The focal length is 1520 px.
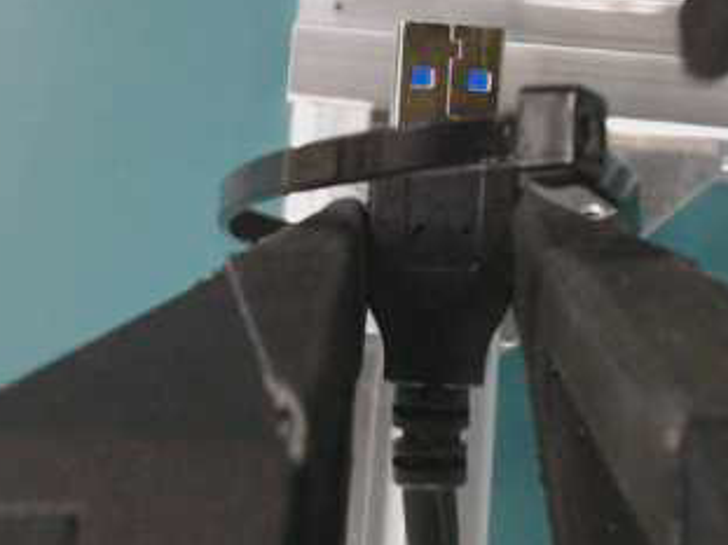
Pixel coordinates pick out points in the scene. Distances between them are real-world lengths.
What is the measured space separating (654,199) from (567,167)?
7.7 centimetres

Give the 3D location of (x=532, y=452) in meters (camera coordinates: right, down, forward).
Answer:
(0.024, 0.026, 0.218)

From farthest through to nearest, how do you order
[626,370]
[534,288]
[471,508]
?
[471,508]
[534,288]
[626,370]

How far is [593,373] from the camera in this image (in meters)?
0.117

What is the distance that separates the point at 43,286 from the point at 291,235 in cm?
9.4

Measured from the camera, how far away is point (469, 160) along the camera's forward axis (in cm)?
13.8

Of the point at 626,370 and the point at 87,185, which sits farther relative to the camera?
the point at 87,185

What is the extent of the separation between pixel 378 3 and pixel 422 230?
6.2 centimetres

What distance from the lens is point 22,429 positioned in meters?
0.089

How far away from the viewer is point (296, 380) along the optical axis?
0.329 ft

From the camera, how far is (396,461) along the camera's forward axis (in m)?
0.149

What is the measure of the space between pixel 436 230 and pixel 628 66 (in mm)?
63

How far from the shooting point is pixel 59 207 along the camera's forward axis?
0.726 ft

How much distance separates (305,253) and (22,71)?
109mm

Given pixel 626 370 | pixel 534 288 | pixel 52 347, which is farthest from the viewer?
pixel 52 347

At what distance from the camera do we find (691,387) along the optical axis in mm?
97

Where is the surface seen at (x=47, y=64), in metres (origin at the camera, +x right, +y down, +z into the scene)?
(-0.047, -0.031, 0.224)

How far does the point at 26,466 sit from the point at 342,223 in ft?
0.193

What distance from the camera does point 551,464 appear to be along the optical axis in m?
0.136

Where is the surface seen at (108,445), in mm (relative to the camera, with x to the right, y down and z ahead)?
(-14, 10, 87)

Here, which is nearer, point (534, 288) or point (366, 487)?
point (534, 288)

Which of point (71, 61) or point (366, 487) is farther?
point (71, 61)

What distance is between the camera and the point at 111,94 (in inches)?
8.80
